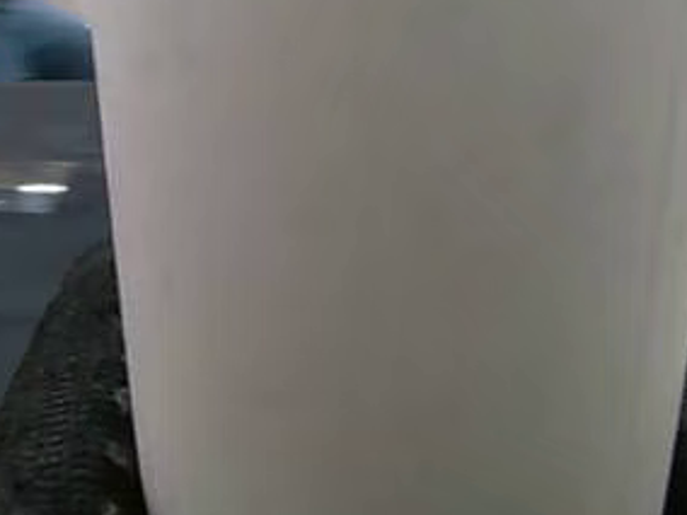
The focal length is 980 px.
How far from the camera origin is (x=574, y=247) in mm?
54

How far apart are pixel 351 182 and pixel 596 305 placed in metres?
0.015

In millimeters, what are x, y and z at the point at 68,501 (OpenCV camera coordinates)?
(-16, 15, 58)

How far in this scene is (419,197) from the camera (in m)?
0.052

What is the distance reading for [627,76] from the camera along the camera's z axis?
5.5 centimetres

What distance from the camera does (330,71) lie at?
53 mm

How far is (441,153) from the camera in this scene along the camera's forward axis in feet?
0.172

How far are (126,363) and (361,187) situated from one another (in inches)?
0.97

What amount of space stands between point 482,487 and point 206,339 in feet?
0.057

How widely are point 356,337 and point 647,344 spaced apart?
1.7cm

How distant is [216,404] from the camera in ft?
0.183

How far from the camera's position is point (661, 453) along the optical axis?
60mm

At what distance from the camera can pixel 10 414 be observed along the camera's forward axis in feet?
0.210

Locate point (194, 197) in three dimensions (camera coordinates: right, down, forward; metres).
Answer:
(-0.008, -0.003, 0.054)

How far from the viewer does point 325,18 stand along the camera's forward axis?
5.3 cm

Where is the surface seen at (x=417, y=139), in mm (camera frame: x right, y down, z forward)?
(4, -6, 53)

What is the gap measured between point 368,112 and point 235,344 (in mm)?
15
